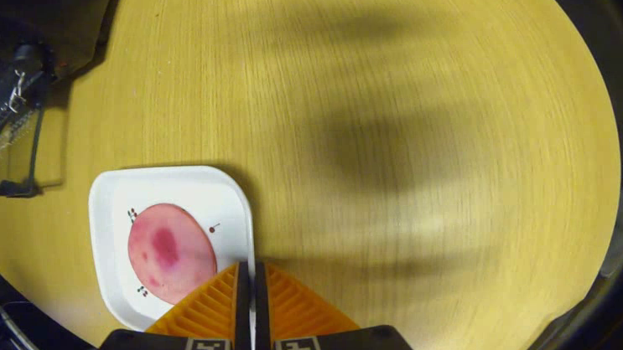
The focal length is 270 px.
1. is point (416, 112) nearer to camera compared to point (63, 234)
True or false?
True.
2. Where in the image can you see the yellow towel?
Yellow towel not visible.
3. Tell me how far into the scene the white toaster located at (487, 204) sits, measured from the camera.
Not in frame.
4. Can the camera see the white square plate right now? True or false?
True.
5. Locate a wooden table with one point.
(382, 95)
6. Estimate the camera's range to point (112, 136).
184 mm.
